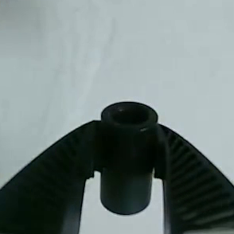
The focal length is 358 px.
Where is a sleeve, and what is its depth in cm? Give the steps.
Pixel: (127, 159)
Endpoints: (129, 102), (129, 214)
Apparent size = 214 - 102 = 112 px
Real size ~ 4.2 cm
Distance from the camera = focal length * real size / apparent size = 358 * 4.2 / 112 = 13.4 cm
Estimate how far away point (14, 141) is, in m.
0.207
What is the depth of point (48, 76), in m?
0.205
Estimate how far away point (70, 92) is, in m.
0.209
